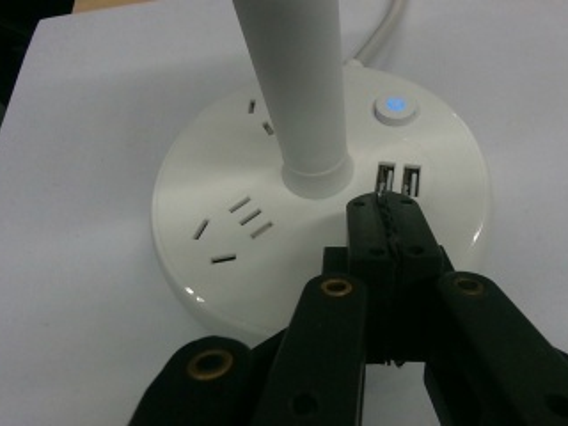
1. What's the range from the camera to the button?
5.7 inches
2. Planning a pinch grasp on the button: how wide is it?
0.6 inches
